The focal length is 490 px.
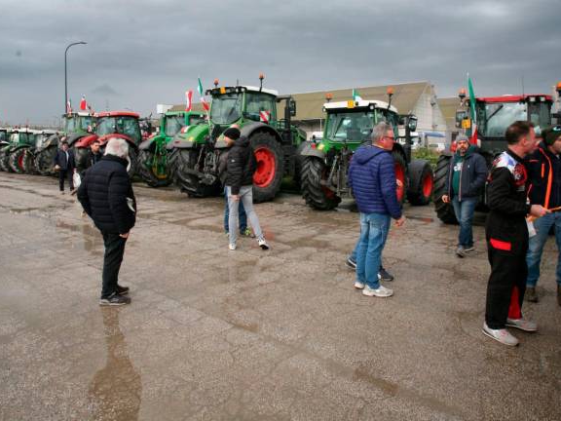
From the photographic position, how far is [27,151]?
2101 centimetres

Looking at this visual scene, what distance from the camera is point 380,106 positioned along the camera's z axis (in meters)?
9.77

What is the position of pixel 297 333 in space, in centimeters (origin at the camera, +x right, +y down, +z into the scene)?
(13, 97, 383)

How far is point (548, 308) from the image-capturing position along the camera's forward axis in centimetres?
440

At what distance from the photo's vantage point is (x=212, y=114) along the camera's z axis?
39.2ft

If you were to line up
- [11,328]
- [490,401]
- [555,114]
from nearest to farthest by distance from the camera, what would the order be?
1. [490,401]
2. [11,328]
3. [555,114]

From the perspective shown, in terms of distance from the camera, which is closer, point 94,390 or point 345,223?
point 94,390

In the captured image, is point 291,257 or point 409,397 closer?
point 409,397

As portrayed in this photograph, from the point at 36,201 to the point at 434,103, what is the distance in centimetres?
3567

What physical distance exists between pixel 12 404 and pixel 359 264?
3.21 metres

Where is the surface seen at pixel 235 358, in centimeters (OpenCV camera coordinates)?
(-32, 104, 342)

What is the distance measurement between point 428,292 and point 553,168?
1.61 metres

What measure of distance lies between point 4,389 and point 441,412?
2.65 metres

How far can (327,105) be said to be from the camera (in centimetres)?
1011

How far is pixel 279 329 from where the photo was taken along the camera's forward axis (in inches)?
154

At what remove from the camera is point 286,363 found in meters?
3.35

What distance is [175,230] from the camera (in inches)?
315

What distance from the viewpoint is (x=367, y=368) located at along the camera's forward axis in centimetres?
326

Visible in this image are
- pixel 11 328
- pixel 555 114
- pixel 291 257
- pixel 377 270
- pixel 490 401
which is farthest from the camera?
pixel 555 114

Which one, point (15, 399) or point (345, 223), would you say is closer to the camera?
point (15, 399)

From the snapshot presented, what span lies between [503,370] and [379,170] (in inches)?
80.2

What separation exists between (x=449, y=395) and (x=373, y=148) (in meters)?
2.44

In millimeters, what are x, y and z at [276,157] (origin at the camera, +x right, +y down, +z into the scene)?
(-102, -1230, 11257)
